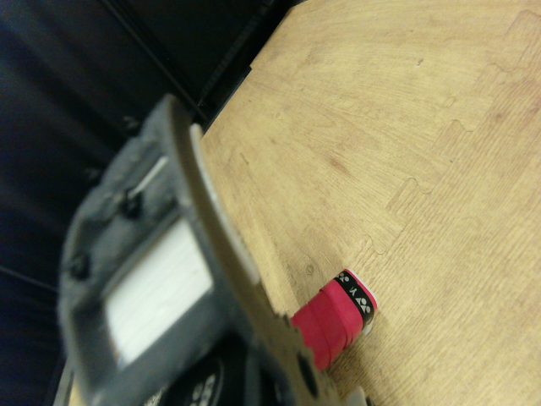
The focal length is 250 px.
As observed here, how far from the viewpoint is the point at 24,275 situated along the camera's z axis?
0.511m
